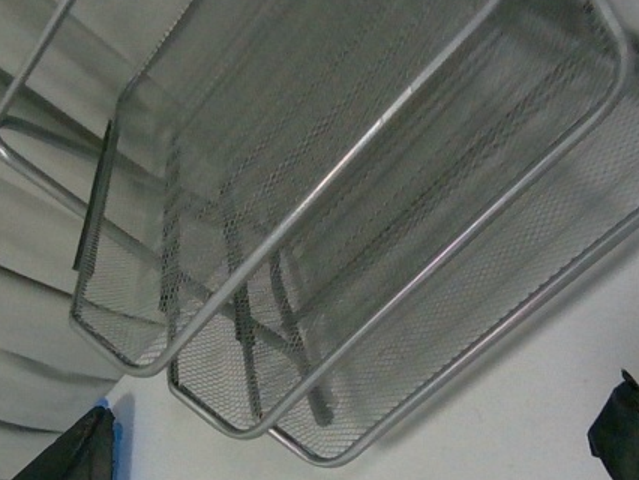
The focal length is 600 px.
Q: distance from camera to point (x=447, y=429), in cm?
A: 33.6 cm
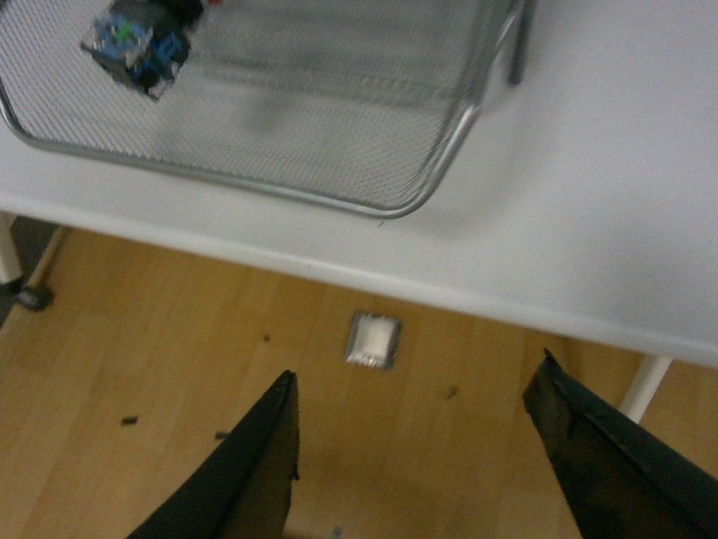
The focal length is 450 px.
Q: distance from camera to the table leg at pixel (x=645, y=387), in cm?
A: 71.7 cm
